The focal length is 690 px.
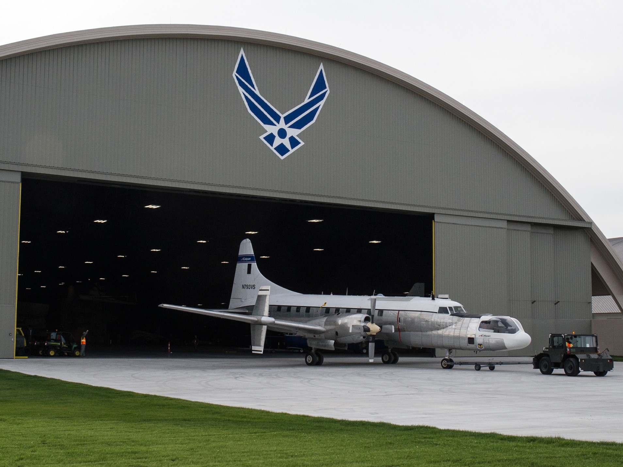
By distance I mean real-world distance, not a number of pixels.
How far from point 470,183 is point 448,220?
279cm

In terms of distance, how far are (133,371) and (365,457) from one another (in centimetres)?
1812

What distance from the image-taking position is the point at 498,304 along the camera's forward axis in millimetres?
39052

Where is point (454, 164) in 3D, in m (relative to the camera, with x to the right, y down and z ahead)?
(8.03, -3.87, 38.57)

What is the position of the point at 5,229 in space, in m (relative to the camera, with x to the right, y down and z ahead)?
(-12.61, -0.18, 28.39)

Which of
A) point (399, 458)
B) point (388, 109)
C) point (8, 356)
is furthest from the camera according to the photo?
point (388, 109)

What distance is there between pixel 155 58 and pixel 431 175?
52.3ft

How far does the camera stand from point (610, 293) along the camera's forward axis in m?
45.8

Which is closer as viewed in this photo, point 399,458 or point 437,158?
point 399,458

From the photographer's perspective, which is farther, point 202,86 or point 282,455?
point 202,86

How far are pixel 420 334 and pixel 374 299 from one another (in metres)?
2.63

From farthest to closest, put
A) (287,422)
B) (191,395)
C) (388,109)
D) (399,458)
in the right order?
(388,109), (191,395), (287,422), (399,458)

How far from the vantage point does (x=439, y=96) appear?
38.2 metres

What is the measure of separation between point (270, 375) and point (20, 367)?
9212mm

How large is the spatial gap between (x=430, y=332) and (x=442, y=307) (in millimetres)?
1244

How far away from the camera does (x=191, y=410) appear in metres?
13.9

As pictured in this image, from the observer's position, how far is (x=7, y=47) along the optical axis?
92.2 ft

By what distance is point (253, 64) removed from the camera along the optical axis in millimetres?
33427

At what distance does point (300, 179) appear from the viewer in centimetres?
3407

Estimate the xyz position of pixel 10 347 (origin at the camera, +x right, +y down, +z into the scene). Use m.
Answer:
(-12.32, 4.67, 28.15)

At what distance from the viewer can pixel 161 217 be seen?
39.9 metres

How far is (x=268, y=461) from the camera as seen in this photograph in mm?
8613

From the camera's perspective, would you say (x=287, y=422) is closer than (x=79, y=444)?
No
